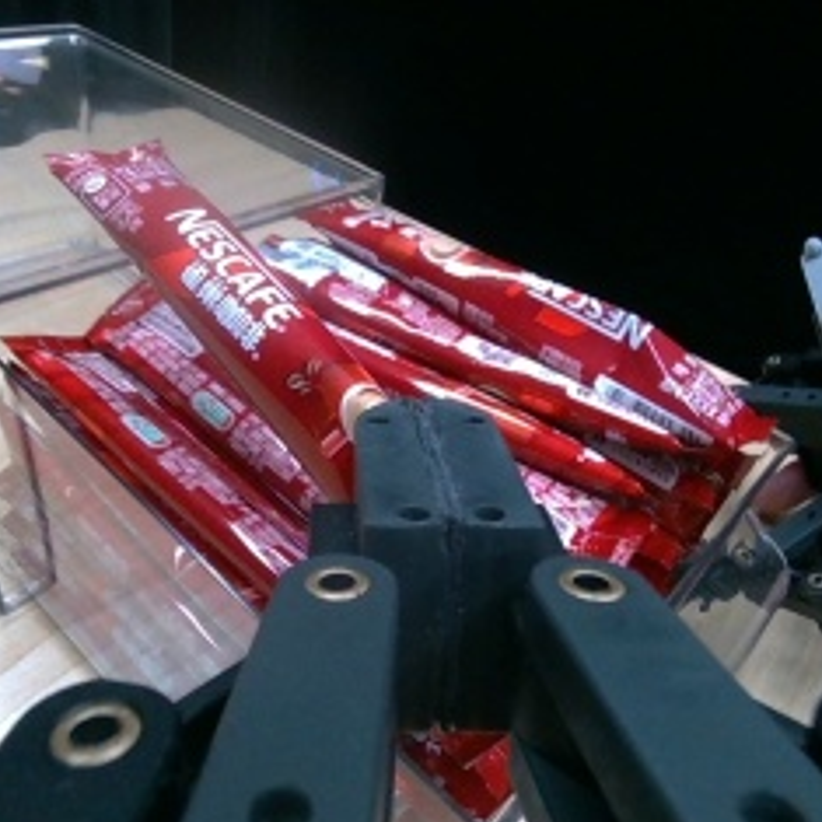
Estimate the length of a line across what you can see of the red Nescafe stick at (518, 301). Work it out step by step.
Physical size ≈ 14.0 cm
Opposite edges: (336, 203), (766, 436)
Size in pixels = √((766 − 336)² + (436 − 203)²) = 489 px
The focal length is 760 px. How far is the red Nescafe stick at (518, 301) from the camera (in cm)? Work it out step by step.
Distance from the camera = focal length × physical size ÷ size in pixels = 760 × 14.0 ÷ 489 = 21.8 cm
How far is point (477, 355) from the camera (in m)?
0.189
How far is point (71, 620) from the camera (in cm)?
21.6
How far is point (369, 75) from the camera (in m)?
1.152
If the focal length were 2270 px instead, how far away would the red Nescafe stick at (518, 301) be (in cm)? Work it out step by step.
Distance from the camera = focal length × physical size ÷ size in pixels = 2270 × 14.0 ÷ 489 = 65.0 cm
